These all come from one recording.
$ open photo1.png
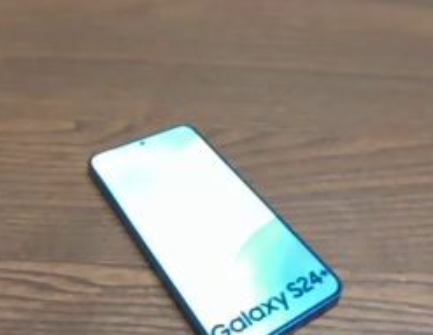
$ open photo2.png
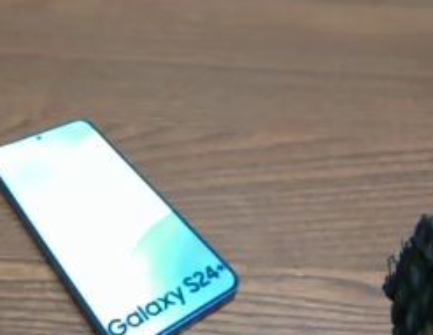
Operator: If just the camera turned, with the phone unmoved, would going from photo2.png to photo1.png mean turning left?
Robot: Yes.
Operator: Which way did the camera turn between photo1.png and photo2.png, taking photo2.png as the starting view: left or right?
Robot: Left.
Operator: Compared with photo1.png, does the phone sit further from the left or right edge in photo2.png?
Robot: Right.
